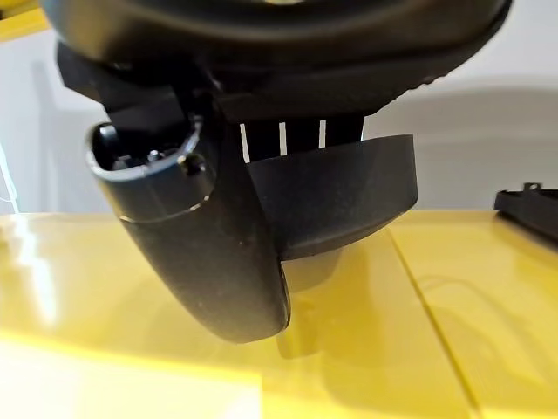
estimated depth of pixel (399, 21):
47 millimeters
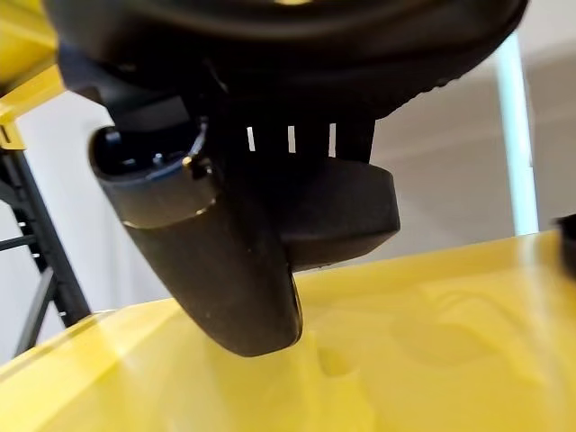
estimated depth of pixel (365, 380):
156 millimeters
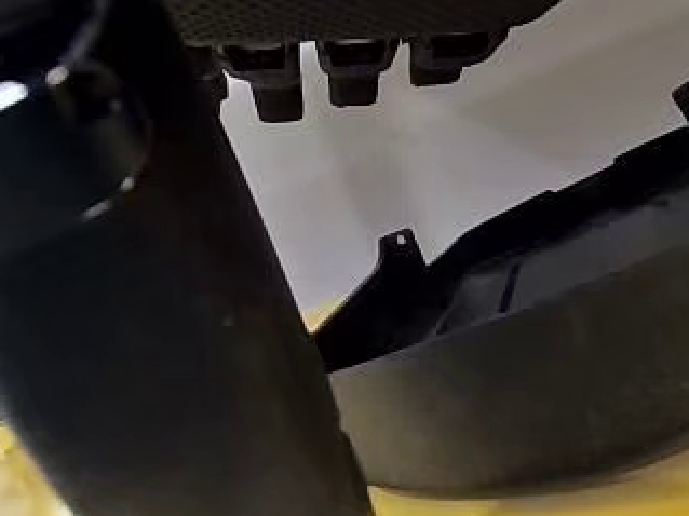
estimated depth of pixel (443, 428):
136 millimeters
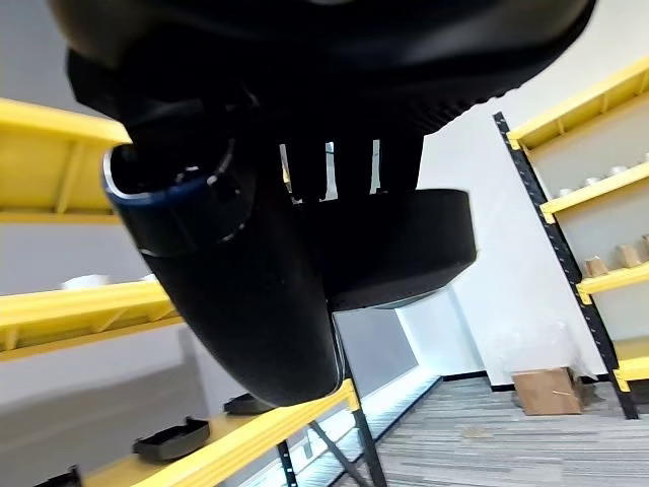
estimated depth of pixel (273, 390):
81 millimeters
